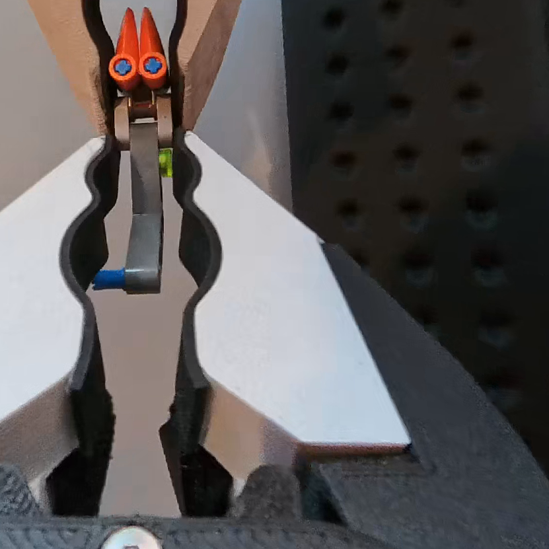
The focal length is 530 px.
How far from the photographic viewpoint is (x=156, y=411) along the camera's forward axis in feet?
0.914

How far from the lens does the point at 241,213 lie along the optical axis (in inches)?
4.07

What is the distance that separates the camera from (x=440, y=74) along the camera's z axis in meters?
0.224

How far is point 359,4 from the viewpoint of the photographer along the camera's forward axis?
22.9cm

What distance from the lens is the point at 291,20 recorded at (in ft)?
0.777

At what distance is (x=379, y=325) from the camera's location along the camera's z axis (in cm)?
8.7
